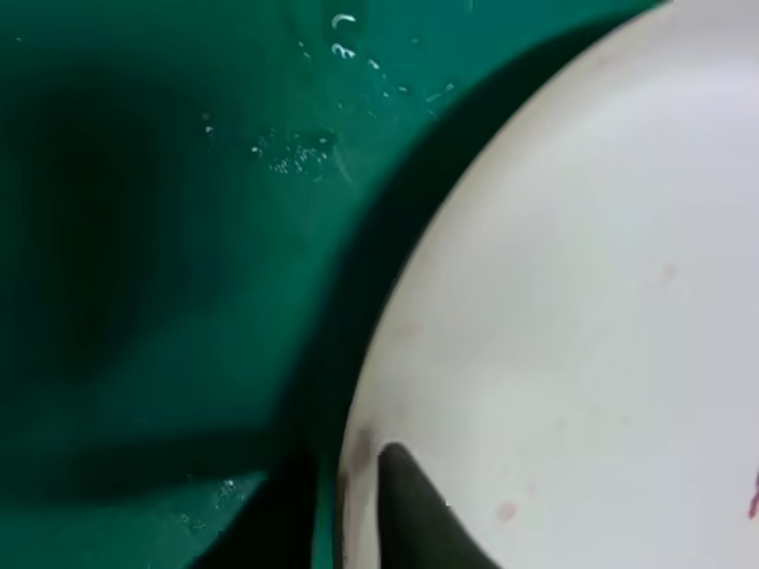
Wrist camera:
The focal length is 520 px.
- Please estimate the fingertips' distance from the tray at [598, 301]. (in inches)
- 2.6 inches.
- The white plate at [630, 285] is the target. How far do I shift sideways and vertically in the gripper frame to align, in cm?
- Right: 6.4 centimeters, up: 2.2 centimeters.
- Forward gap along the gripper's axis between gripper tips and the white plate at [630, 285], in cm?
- 3.2 centimeters.
